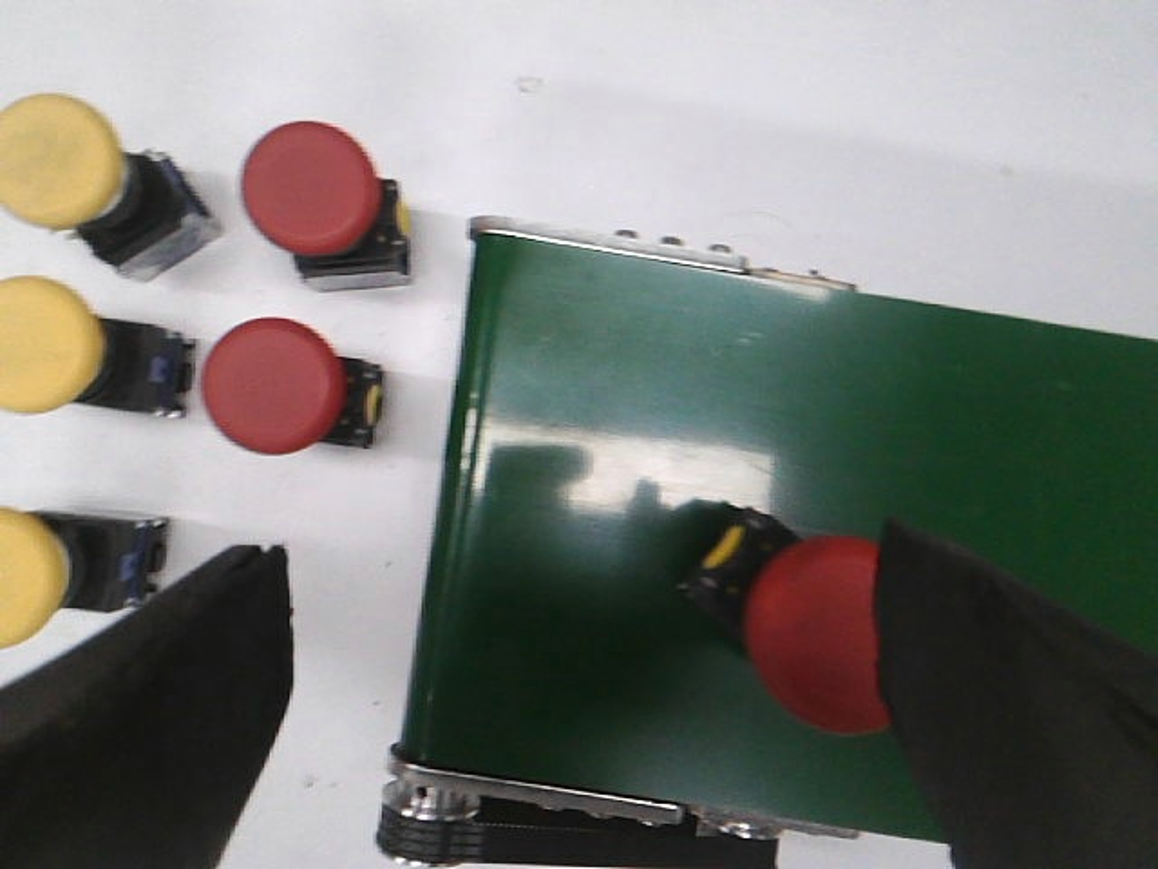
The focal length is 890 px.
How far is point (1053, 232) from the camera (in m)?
0.33
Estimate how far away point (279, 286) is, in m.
0.32
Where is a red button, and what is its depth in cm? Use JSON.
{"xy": [312, 189], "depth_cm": 24.7}
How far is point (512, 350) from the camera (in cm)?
25.2
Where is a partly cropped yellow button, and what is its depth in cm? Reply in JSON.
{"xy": [33, 560], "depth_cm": 23.6}
